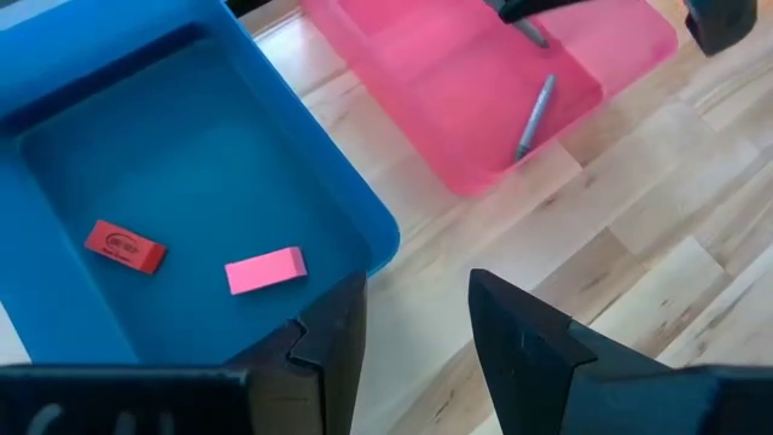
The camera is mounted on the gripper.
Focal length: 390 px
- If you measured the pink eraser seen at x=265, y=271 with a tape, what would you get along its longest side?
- Looks like 0.052 meters.
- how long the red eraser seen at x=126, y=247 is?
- close to 0.051 meters
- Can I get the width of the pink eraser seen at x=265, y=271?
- Around 0.021 meters across.
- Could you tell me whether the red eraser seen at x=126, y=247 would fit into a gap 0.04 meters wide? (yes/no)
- Yes
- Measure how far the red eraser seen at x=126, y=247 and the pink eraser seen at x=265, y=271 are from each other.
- 0.095 meters or so.
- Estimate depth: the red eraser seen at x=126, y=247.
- Roughly 0.260 meters from the viewpoint.
